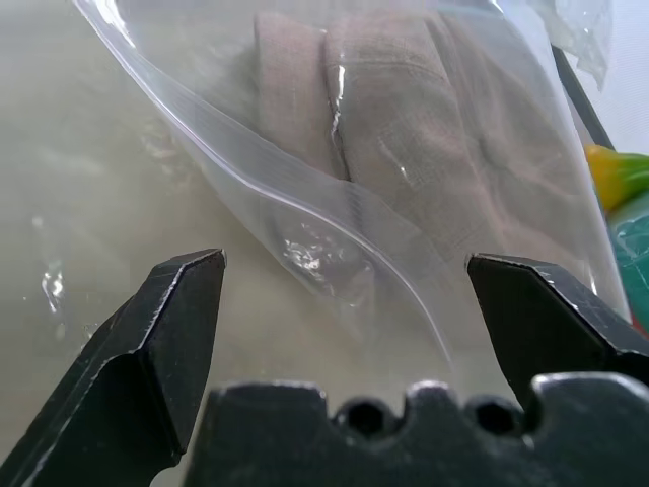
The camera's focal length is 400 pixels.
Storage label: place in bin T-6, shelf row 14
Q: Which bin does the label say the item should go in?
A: The label says it should go in bin T-6.
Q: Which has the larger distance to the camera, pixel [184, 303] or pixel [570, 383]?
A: pixel [184, 303]
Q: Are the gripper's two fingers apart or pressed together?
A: Apart
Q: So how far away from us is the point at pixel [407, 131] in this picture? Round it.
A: ~16 centimeters
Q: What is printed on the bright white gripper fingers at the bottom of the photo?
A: The gripper fingers are black, not white, and no printing can be seen on them.
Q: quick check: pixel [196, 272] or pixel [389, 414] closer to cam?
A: pixel [389, 414]
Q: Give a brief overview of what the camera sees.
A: Clear plastic packaging fills much of the view, with a beige-brown fabric item visible through it. Black gripper parts reach in from the bottom of the photo. Some yellow and green items peek in at the right edge.
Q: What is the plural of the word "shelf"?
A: Shelves
